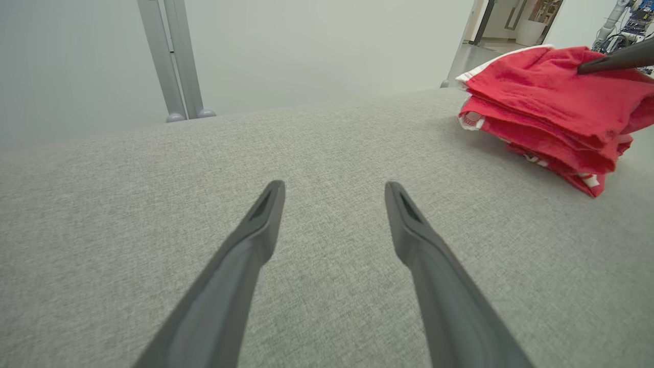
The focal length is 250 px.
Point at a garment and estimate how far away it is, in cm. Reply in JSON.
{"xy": [552, 107], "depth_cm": 23.9}
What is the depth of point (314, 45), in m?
0.648
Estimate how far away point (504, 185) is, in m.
0.236
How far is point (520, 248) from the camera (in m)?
0.177
